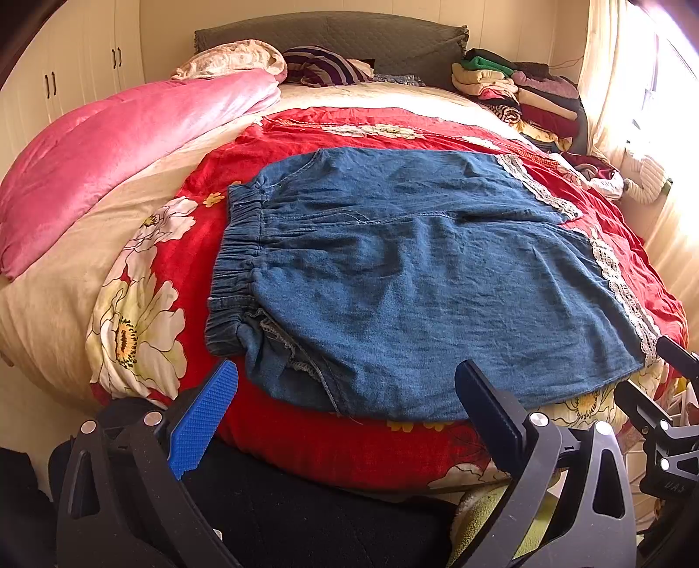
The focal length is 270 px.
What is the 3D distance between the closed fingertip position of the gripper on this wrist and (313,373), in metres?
0.029

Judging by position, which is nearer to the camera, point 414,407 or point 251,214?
point 414,407

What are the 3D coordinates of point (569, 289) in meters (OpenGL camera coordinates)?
(0.228, -0.001, -0.207)

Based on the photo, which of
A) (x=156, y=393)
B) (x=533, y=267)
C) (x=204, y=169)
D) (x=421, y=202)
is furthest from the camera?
(x=204, y=169)

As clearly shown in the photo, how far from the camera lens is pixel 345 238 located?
20.6 cm

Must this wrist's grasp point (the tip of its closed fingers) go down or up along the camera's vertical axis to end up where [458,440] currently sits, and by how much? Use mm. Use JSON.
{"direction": "down", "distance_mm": 63}

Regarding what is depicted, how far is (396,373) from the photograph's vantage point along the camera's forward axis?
0.488 feet

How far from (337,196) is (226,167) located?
211mm

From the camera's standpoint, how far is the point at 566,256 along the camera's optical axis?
224 mm

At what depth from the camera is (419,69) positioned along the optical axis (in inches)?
60.82

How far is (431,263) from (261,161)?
29.6cm

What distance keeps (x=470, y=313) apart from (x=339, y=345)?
0.101m

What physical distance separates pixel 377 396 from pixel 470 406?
66mm

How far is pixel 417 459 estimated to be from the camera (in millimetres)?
141

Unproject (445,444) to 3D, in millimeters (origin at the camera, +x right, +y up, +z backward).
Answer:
(62, -99, -142)

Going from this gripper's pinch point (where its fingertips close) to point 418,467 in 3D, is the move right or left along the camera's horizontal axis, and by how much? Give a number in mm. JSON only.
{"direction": "right", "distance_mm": 46}

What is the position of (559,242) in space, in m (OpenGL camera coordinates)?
(0.246, 0.053, -0.237)

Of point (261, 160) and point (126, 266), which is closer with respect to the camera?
point (126, 266)

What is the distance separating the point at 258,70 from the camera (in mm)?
755

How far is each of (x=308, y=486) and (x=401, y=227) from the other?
0.213 m

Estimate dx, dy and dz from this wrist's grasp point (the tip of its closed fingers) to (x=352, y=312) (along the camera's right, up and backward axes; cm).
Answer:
(0.4, 1.9, -4.2)

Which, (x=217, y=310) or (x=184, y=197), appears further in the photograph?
(x=184, y=197)

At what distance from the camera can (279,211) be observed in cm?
22.8

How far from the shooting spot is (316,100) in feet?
2.830

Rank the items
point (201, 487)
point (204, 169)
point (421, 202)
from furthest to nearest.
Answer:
point (204, 169) → point (421, 202) → point (201, 487)

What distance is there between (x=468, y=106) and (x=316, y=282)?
56.01 inches

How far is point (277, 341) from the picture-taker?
0.153 meters
